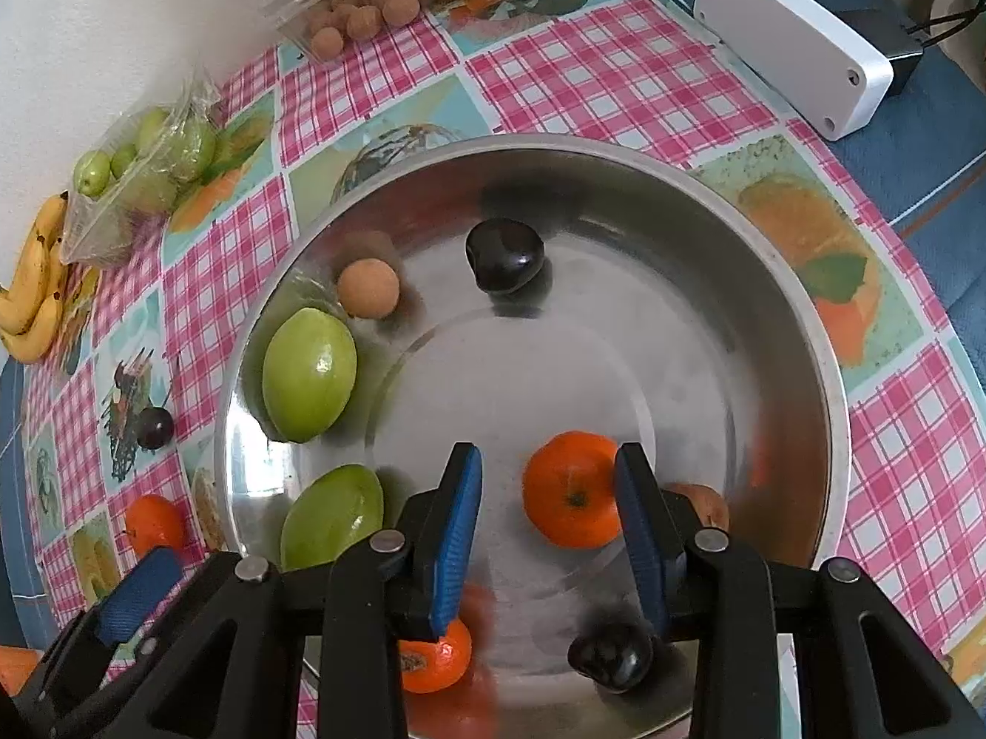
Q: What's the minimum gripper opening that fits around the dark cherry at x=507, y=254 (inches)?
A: The real-world width of the dark cherry at x=507, y=254 is close to 1.1 inches.
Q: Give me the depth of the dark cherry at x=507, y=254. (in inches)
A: In camera coordinates, the dark cherry at x=507, y=254 has a depth of 6.5 inches.
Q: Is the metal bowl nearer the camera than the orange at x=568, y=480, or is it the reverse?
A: Of the metal bowl and the orange at x=568, y=480, the one in front from the camera's view is the orange.
